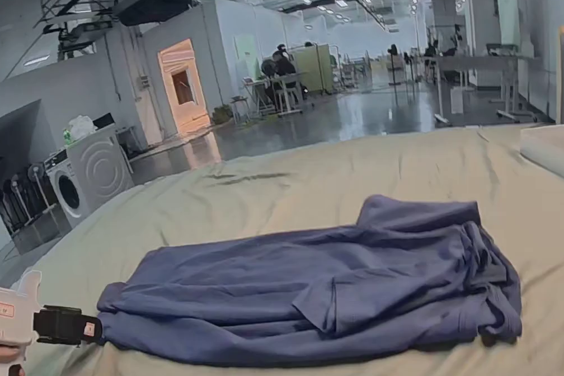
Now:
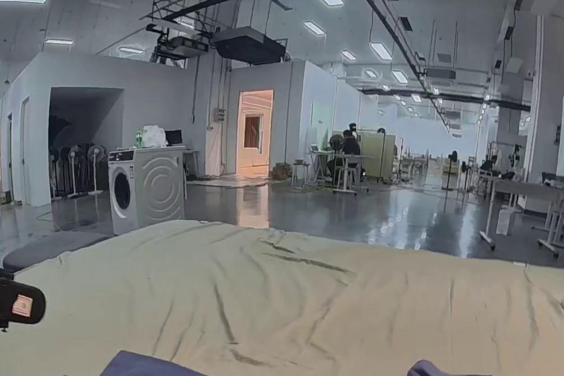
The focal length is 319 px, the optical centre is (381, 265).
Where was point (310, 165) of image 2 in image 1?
[248, 98]
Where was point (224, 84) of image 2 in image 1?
[138, 52]
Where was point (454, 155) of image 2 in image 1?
[393, 49]
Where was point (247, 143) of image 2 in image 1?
[181, 100]
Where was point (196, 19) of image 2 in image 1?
[90, 2]
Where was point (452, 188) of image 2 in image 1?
[400, 82]
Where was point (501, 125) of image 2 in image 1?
[436, 9]
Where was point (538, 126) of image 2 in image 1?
[474, 1]
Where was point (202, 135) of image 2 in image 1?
[132, 109]
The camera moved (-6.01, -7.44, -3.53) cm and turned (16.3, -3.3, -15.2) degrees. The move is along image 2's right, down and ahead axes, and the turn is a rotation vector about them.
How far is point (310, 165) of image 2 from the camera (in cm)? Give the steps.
Match in image 1: (248, 98)
Lens distortion: too large to triangulate
Depth ~ 670.9 cm
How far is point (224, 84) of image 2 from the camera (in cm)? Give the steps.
Match in image 1: (138, 52)
Lens distortion: too large to triangulate
Depth ~ 661.6 cm
